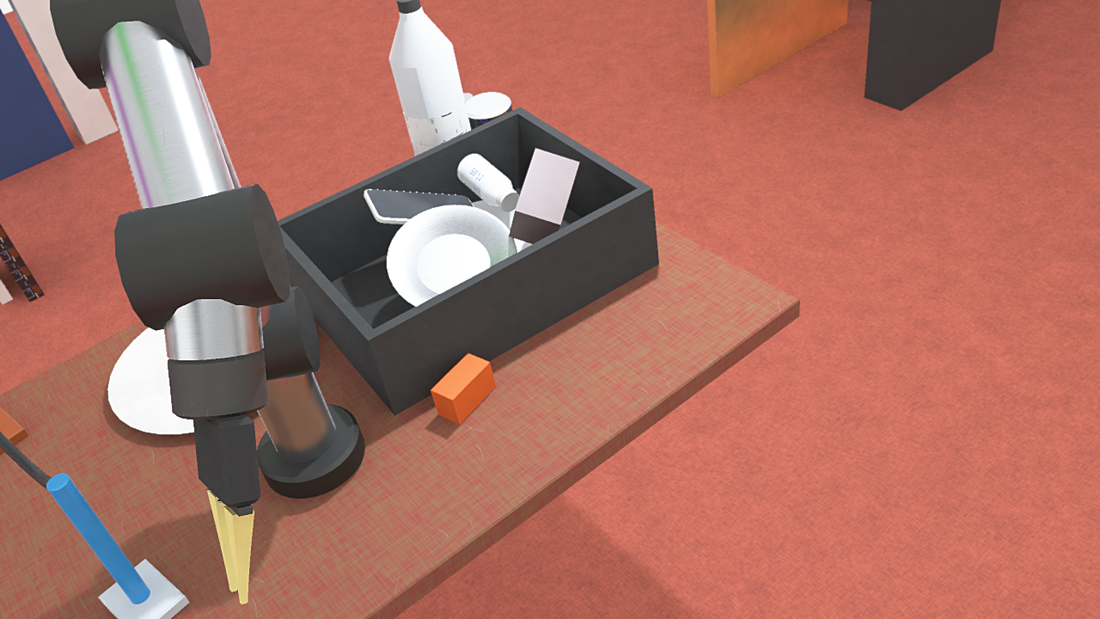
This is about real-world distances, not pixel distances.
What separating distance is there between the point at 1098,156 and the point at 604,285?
81.15 inches

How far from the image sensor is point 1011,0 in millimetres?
3419

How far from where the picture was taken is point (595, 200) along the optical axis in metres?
1.322

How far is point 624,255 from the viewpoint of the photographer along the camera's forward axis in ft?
4.062

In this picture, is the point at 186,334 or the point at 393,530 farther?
the point at 393,530

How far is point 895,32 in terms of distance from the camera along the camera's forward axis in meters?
2.852

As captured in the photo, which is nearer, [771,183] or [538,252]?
[538,252]

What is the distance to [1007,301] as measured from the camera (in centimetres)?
230.1

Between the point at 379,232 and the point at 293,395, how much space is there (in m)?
0.408

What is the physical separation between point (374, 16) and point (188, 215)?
3.650m

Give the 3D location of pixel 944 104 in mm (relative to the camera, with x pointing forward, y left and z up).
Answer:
(2978, -1203, 624)

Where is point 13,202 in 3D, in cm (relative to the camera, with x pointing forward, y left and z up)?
(333.5, 183.1, 36.5)

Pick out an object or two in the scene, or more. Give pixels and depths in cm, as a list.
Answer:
- bottle [487, 182]: 131.4 cm

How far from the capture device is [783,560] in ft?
6.101

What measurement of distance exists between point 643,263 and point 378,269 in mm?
371

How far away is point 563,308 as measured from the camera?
1.220 m

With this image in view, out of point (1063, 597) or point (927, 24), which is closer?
point (1063, 597)

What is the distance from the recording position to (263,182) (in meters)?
3.199
